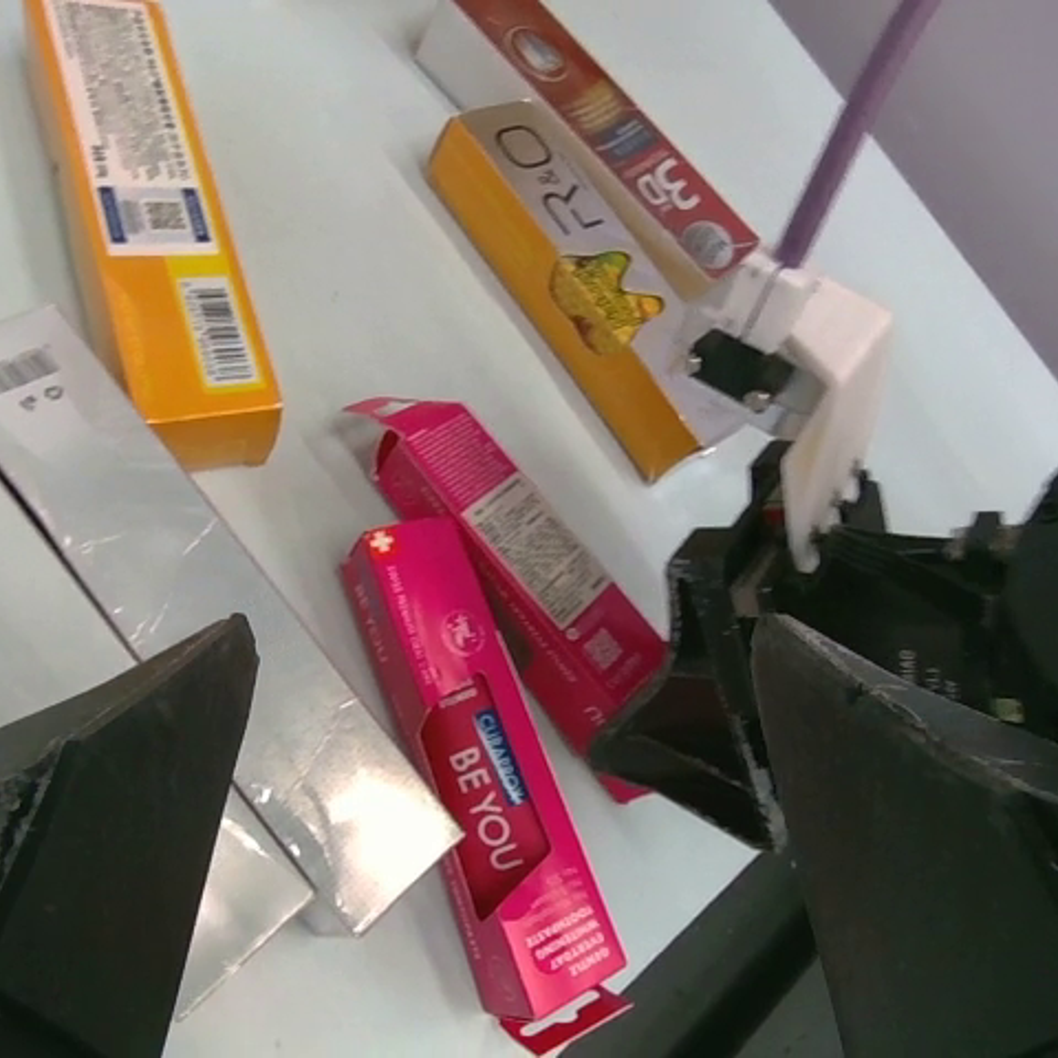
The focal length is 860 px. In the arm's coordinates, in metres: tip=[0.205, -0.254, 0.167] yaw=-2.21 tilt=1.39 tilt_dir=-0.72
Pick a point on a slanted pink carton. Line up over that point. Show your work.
Slanted pink carton: at (534, 924)
Going straight down, the gripper lands at: (344, 763)
Error right in the image ≈ 0.070 m
Error up in the image ≈ -0.037 m
Image right, in the arm's axes = (cos(yaw), sin(yaw)) = (cos(-2.21), sin(-2.21)) = (-0.597, -0.803)
Image up, in the arm's axes = (-sin(yaw), cos(yaw)) = (0.803, -0.597)
Move = error right × image right + error up × image up = 0.070 × (-0.597, -0.803) + (-0.037) × (0.803, -0.597) = (-0.072, -0.034) m
New position = tip + move = (0.205, -0.254) + (-0.072, -0.034) = (0.133, -0.288) m
Distance to move = √((-0.072)² + (-0.034)²) = 0.080 m
Lined up already (within 0.02 m)? 0.080 ≥ 0.02, so no
